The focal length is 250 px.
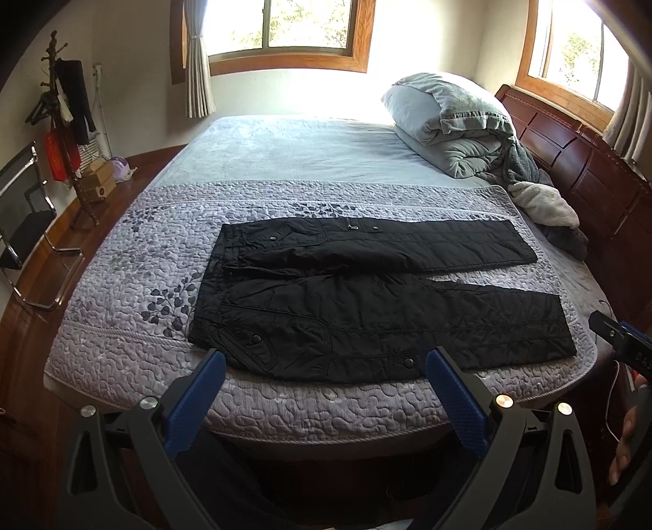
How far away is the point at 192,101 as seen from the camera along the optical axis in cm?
145.9

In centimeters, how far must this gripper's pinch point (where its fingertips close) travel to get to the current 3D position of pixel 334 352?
29.4

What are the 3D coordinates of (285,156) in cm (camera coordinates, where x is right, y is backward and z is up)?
(-17.3, -98.7, 51.3)

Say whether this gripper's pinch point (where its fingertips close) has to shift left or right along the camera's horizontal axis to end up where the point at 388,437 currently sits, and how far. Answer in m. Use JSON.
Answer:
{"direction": "right", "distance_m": 0.105}

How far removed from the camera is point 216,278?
485 mm

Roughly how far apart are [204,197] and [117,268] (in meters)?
0.37

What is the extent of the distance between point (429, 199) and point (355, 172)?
12.13 inches

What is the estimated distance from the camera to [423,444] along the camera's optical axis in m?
0.40

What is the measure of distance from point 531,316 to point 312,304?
0.55 meters

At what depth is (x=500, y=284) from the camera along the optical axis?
549 mm

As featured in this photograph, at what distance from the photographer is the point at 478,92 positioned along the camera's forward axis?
772 millimetres

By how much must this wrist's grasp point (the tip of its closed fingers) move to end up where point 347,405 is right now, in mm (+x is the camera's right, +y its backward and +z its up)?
(35, -233, -173)

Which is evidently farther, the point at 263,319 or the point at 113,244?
the point at 113,244

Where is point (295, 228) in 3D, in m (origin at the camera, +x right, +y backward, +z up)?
(-0.076, -0.616, 0.117)

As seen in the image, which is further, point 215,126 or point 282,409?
point 215,126

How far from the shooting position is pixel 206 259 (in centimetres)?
53.9

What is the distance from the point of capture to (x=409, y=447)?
15.61 inches

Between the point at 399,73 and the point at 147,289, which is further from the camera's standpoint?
the point at 399,73

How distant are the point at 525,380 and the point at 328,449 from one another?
437 millimetres

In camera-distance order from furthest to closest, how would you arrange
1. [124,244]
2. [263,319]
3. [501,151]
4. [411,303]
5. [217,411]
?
[501,151] → [124,244] → [411,303] → [263,319] → [217,411]

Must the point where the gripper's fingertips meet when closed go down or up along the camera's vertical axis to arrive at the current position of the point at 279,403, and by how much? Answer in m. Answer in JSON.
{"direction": "down", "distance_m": 0.167}

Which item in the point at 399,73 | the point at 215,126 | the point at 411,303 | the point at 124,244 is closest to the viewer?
the point at 411,303

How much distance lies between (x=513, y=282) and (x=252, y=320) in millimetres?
675

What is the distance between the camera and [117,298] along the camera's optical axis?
16.66 inches

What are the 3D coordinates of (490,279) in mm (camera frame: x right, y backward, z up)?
(440, -563, -9)

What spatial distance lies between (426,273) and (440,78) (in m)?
1.08

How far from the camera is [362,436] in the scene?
342mm
